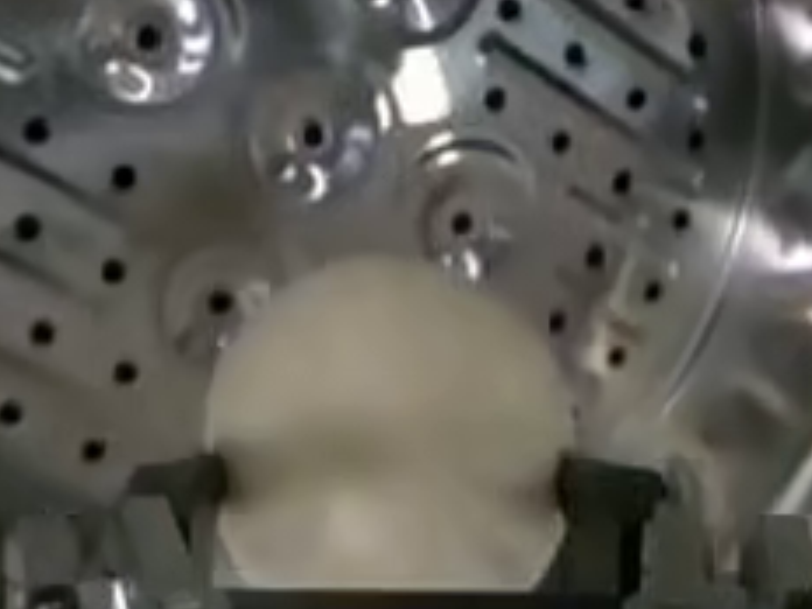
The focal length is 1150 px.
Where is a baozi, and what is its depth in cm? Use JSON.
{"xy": [386, 418], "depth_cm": 22.9}
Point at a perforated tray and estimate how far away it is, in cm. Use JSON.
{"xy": [292, 124], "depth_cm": 29.8}
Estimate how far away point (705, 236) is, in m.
0.342
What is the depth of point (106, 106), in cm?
28.4
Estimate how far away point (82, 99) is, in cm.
28.2
